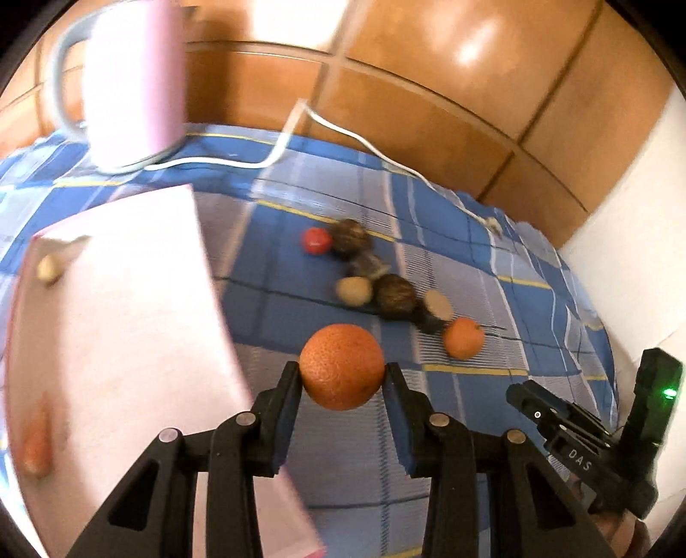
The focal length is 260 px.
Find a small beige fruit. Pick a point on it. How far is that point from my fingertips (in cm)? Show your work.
Where the fingertips would meet: at (340, 367), depth: about 13.1 cm
Small beige fruit: at (356, 291), depth: about 21.2 cm
Forward = object depth - fingertip depth = 21.2 - 13.1 = 8.1 cm
Right of the fingertips: about 1.2 cm
Down from the fingertips: about -4.1 cm
Total distance = sqrt(forward^2 + right^2 + down^2) = sqrt(8.1^2 + 1.2^2 + (-4.1)^2) = 9.2 cm
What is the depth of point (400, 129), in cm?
38.7
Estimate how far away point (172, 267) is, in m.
0.181
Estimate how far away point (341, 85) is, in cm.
32.6
